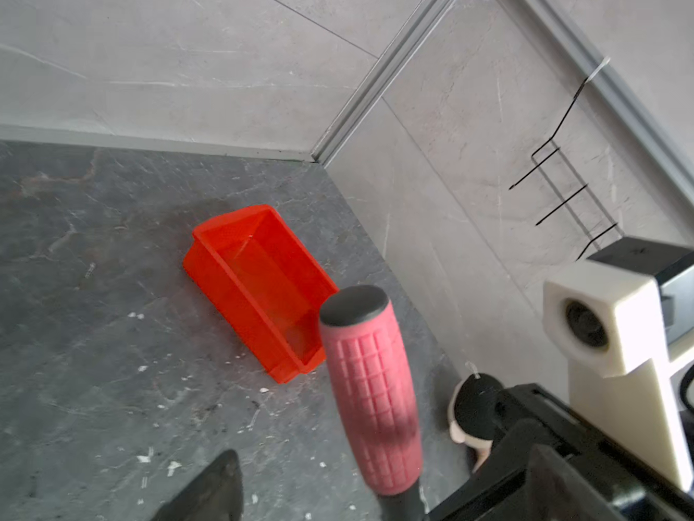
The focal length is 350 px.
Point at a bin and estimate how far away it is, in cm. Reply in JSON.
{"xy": [233, 295], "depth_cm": 39.0}
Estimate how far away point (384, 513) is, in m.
0.117
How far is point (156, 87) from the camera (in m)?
0.452
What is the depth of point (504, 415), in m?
0.182
